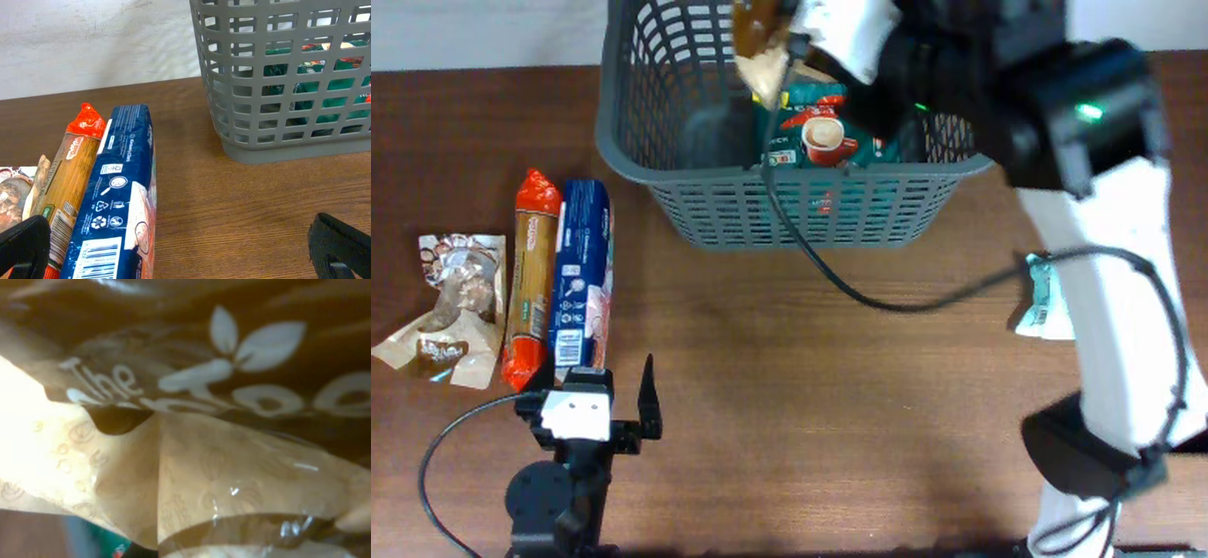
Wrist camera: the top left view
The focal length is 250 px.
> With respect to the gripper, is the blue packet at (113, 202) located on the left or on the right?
Left
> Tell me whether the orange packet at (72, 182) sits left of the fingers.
Yes
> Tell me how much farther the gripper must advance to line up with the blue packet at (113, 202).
About 0.106 m
